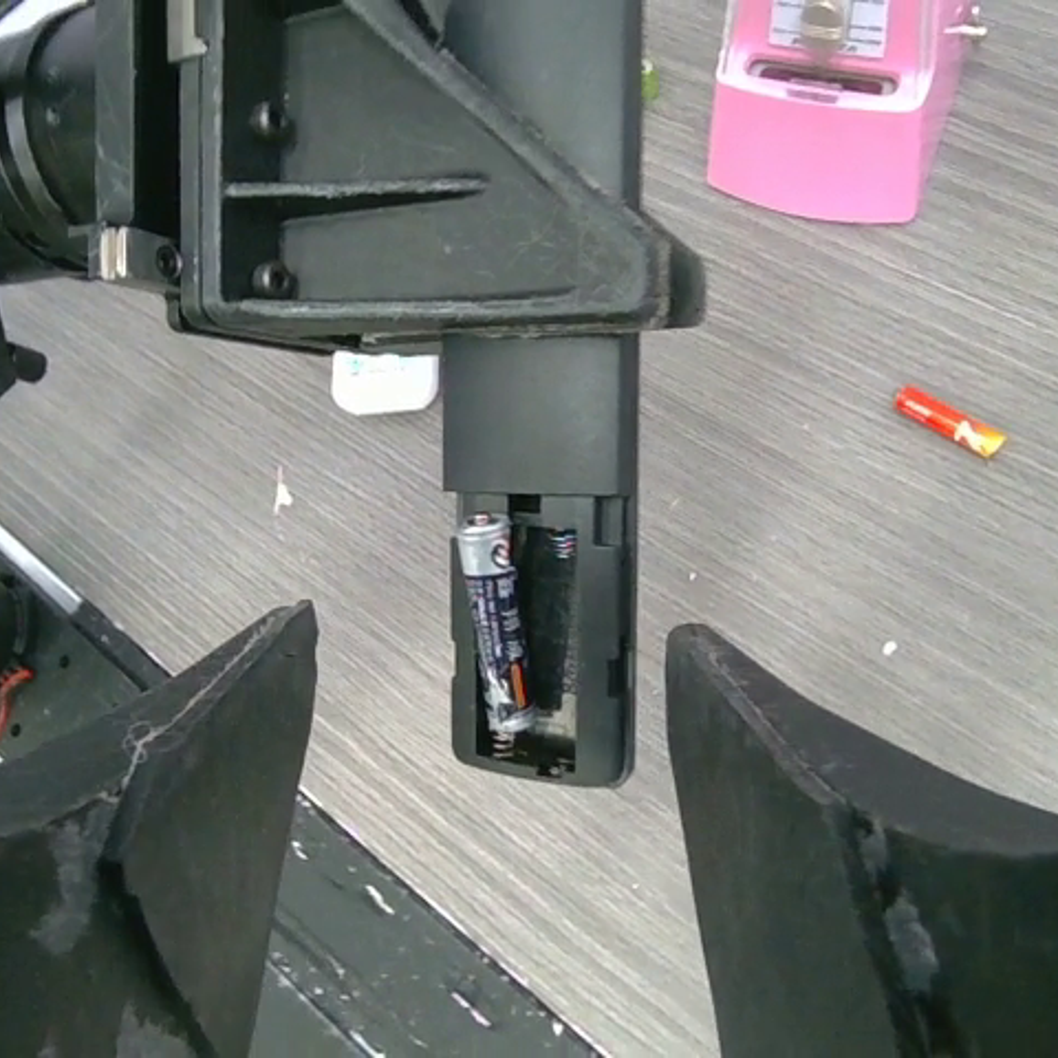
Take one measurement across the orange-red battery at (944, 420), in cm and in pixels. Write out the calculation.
Physical size: about 4.3 cm
Opposite edges: (896, 396), (998, 448)
Apparent size = sqrt((998 - 896)^2 + (448 - 396)^2) = 114 px
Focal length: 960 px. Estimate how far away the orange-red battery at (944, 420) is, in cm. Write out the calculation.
Depth = focal length * physical size / apparent size = 960 * 4.3 / 114 = 36.2 cm
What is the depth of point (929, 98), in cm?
35.8
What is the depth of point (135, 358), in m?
0.503
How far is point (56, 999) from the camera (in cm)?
6.5
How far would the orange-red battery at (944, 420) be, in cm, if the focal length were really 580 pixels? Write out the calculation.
Depth = focal length * physical size / apparent size = 580 * 4.3 / 114 = 21.9 cm
